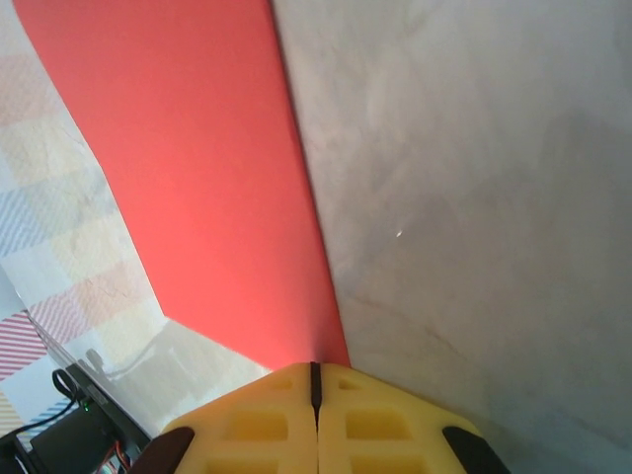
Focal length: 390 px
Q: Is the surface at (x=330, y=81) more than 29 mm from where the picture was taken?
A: yep
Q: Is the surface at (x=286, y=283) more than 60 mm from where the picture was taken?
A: yep
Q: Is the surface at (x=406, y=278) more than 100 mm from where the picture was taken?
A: nope
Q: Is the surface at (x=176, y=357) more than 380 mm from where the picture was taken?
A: nope
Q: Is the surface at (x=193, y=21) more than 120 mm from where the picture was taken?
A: nope
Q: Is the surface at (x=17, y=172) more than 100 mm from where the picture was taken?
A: yep
